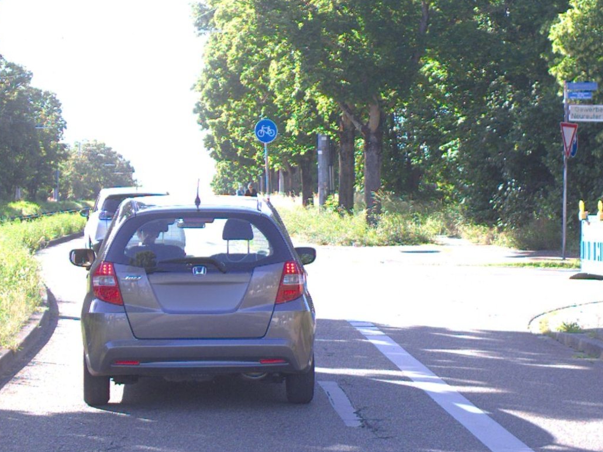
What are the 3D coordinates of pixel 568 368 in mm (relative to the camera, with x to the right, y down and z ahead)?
(2431, 1288, 18340)

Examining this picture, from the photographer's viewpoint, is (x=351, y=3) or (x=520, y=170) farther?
(x=520, y=170)

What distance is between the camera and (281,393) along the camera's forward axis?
1378 cm

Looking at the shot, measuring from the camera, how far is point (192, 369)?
1330cm

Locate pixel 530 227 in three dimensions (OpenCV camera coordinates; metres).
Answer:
(5.77, 0.05, 50.75)

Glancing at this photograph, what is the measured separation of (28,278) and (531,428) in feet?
43.4

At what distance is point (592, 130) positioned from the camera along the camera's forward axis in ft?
138

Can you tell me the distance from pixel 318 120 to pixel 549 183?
13.5 metres

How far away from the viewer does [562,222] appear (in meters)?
48.9

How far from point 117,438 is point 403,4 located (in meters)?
38.1

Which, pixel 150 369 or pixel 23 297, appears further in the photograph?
pixel 23 297

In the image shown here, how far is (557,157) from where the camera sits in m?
50.6

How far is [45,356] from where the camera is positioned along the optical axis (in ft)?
62.0

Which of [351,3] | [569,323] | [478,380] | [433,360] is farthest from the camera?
[351,3]

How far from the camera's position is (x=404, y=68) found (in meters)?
50.5

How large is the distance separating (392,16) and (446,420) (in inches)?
1461

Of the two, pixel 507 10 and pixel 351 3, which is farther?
pixel 507 10

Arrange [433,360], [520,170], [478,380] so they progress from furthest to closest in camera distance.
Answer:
[520,170]
[433,360]
[478,380]

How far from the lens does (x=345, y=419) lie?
546 inches

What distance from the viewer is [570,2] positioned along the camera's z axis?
47.6 m

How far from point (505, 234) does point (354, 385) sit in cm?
3481

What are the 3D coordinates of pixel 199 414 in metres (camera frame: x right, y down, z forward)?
(-0.71, 1.32, 14.09)

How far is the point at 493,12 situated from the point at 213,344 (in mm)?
48619
